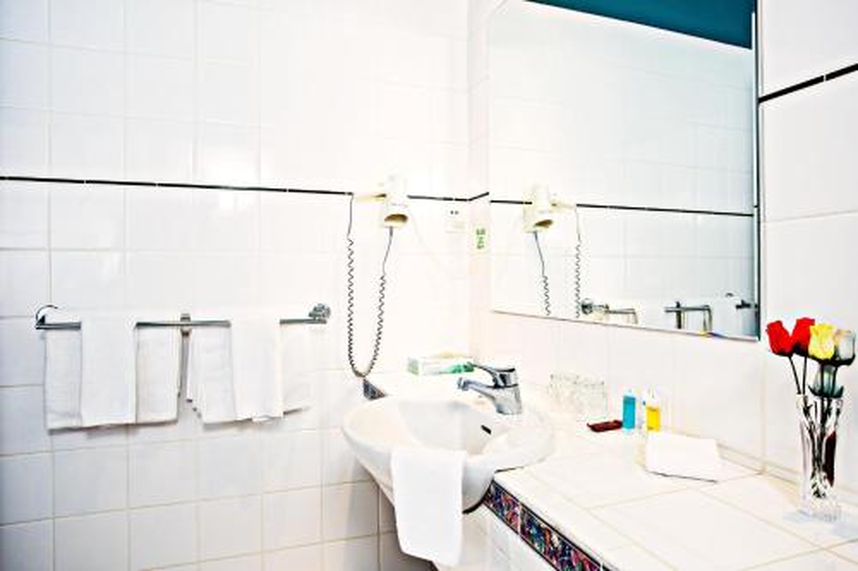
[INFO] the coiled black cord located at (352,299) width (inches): 5
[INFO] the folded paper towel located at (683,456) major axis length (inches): 5
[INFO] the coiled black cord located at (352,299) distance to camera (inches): 77
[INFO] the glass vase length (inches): 8
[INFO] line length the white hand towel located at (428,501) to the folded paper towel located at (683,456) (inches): 18
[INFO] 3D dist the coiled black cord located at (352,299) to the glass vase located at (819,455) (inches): 53
